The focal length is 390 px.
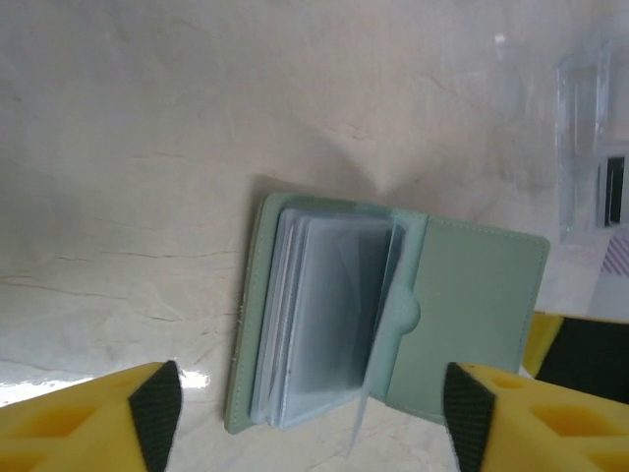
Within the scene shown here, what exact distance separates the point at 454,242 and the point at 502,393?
0.369 ft

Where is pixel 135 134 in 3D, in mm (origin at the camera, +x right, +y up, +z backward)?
(-54, 32, -118)

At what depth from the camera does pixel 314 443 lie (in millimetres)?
211

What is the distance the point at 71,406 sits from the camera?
6.9 centimetres

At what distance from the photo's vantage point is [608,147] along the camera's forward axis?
355 millimetres

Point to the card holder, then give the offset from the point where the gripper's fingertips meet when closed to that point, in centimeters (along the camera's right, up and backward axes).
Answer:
(393, 314), offset (4.1, -0.3, -9.7)

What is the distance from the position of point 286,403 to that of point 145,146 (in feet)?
0.398

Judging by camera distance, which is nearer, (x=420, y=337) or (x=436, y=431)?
(x=420, y=337)

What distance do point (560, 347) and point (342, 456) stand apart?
0.449 ft

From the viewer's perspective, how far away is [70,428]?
71mm

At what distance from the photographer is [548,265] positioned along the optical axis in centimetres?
41.3

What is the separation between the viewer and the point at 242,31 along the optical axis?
0.438ft

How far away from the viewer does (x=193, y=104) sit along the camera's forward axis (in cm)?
12.8

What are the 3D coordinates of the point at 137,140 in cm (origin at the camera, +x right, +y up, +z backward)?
(-5.3, 3.0, -11.9)

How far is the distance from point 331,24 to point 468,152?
0.137 metres

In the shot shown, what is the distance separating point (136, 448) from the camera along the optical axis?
2.82 inches

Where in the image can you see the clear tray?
(596, 138)

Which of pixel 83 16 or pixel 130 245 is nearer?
pixel 83 16
